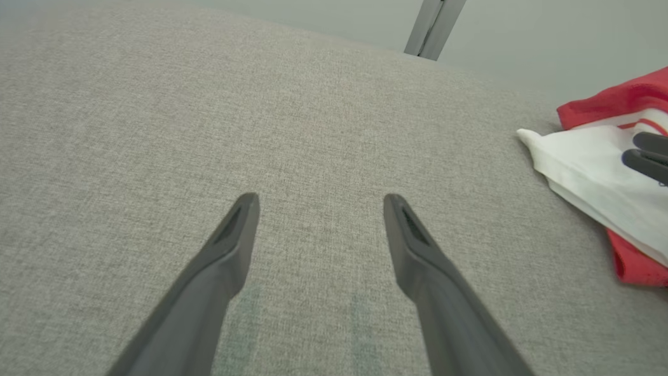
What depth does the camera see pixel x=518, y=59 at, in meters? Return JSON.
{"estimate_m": 0.664}
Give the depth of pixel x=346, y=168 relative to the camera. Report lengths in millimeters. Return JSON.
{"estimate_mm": 195}
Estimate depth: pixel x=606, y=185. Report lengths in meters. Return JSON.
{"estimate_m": 0.204}
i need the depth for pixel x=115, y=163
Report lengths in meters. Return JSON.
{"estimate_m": 0.159}
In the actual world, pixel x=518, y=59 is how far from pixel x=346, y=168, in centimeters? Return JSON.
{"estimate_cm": 65.6}
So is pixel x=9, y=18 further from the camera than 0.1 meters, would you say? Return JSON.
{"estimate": true}
